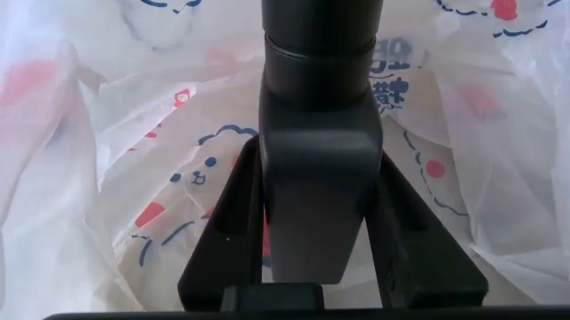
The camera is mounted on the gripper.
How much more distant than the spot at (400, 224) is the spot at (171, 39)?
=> It's 3.5 cm deeper.
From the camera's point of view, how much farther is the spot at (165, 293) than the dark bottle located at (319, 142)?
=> By about 8.5 cm.
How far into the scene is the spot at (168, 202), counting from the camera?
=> The depth is 18.2 cm.
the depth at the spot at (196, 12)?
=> Roughly 11.8 cm from the viewpoint.
